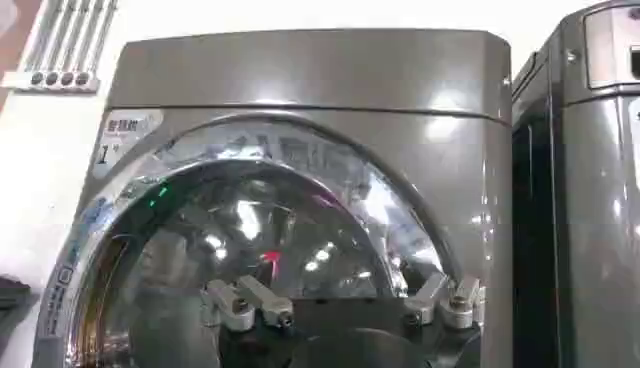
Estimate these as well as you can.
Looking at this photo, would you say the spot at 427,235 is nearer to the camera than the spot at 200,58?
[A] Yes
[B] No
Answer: [A]
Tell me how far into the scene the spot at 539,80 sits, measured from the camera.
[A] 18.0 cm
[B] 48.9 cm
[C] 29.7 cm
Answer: [B]
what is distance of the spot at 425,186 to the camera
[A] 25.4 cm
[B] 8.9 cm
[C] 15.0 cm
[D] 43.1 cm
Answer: [D]
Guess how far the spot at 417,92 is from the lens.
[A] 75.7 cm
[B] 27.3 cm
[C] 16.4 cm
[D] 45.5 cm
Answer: [D]
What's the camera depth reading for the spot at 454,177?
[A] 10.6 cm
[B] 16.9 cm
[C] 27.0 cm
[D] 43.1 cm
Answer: [D]
